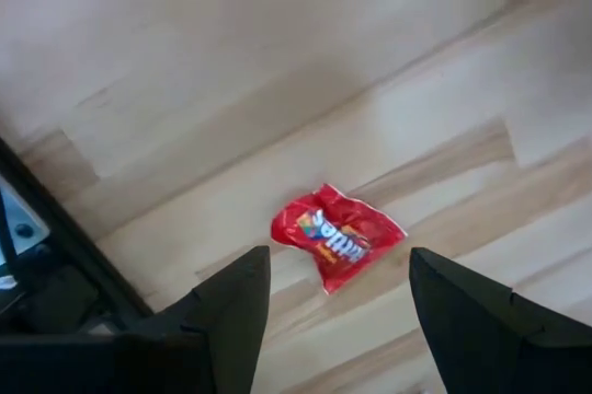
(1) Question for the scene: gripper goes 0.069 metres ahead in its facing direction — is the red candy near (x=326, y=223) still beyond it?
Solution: Yes
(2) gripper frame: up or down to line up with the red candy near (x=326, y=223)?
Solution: Down
